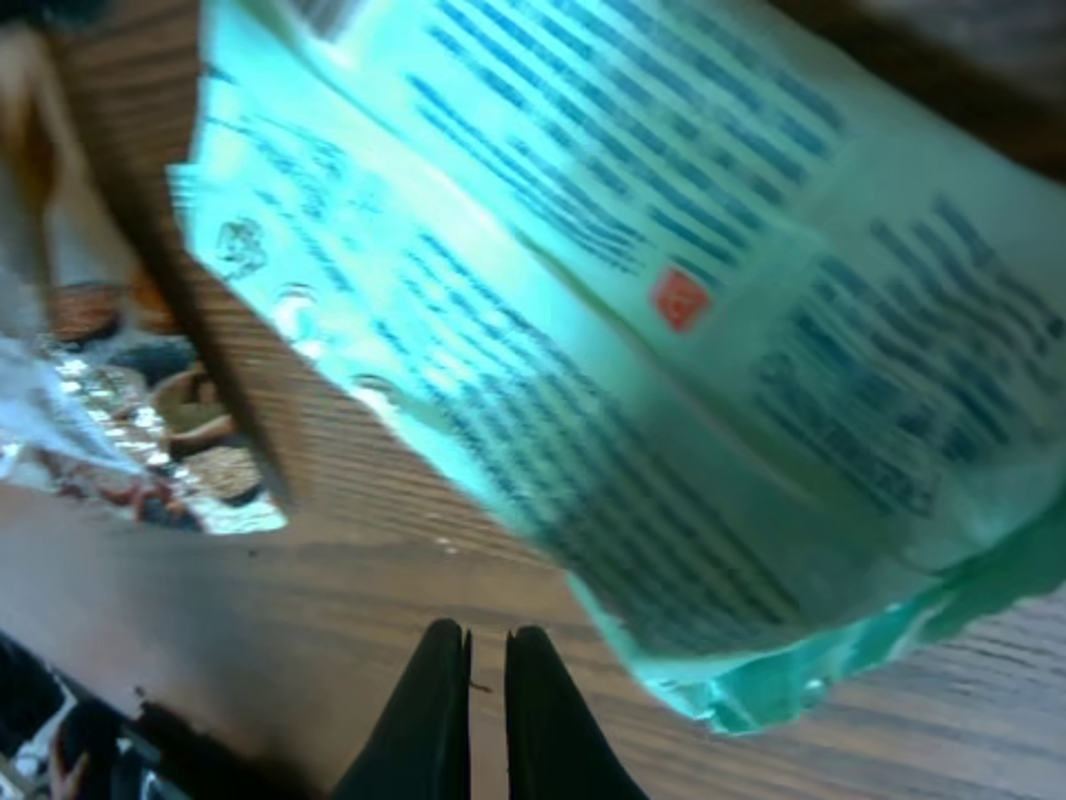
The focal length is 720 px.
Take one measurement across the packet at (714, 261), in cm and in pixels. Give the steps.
True span ≈ 6.3 cm
Edges: (545, 549), (839, 51)
Span in pixels = √((839 − 545)² + (549 − 51)²) = 578 px
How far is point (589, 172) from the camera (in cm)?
6.9
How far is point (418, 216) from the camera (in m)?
0.084
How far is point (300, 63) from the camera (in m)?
0.082
